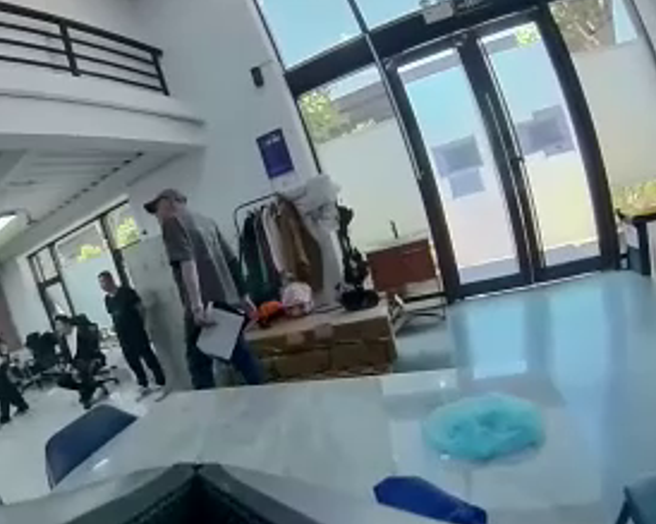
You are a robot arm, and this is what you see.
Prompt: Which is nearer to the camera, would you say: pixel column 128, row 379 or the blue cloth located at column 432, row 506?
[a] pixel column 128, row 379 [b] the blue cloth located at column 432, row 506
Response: b

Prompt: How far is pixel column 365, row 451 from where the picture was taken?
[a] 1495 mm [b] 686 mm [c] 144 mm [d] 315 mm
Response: b

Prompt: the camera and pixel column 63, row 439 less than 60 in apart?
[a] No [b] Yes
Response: b

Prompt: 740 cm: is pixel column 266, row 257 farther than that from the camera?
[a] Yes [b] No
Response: b

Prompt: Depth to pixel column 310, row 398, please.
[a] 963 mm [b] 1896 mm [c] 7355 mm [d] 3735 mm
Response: a

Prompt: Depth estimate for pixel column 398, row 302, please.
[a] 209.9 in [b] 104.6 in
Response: b

